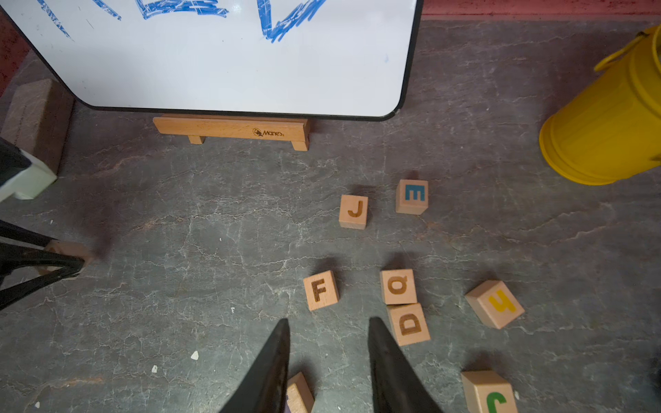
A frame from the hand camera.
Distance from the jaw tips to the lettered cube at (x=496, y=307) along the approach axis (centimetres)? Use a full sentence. The approach depth from the fingertips to the lettered cube at (x=496, y=307) is about 8.7 centimetres.
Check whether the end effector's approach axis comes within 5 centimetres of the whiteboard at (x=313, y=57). no
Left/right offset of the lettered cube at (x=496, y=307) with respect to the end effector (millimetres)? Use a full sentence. The side offset from the fingertips to the lettered cube at (x=496, y=307) works out to 153 millimetres right.
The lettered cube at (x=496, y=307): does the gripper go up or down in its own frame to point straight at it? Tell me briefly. It's down in the gripper's frame.
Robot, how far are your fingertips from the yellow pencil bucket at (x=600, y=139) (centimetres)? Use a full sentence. The distance separating the yellow pencil bucket at (x=600, y=139) from the fingertips is 29.7 centimetres.
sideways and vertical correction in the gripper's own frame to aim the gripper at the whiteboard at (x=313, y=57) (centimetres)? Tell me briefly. Shift 1.5 centimetres left and 10.4 centimetres up.
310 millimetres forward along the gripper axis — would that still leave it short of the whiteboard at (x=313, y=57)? no
